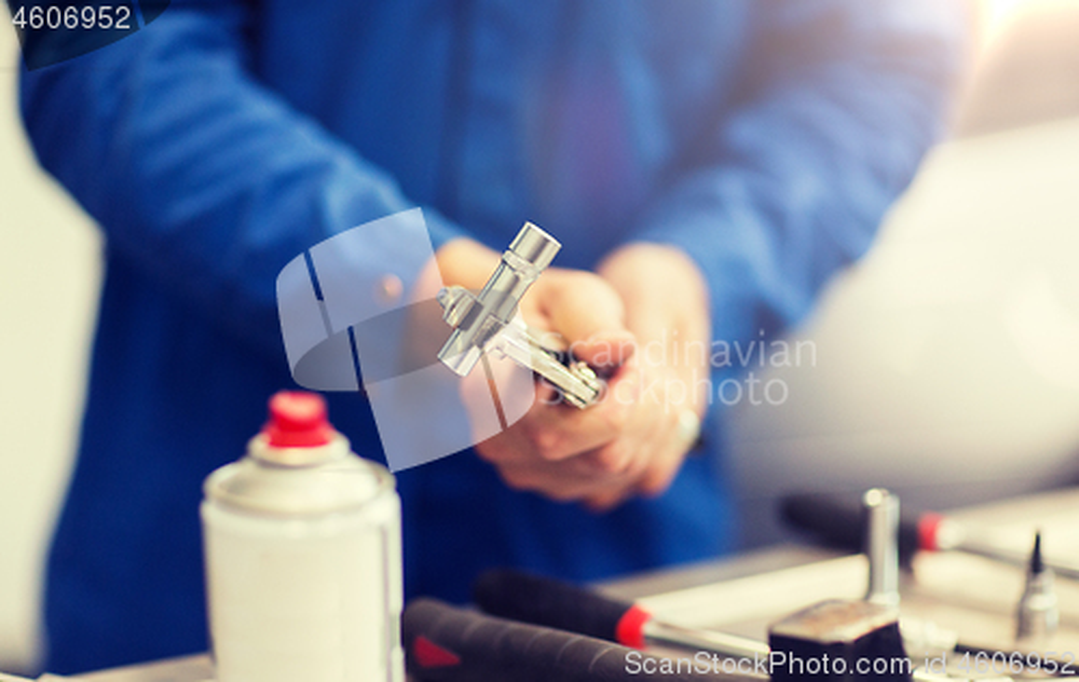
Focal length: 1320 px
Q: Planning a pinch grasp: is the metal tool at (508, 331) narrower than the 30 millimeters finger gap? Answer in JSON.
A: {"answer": false}
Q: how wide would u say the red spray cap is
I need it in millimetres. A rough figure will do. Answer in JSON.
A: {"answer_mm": 24}
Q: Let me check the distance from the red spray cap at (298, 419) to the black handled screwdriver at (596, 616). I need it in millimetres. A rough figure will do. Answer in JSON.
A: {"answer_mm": 205}
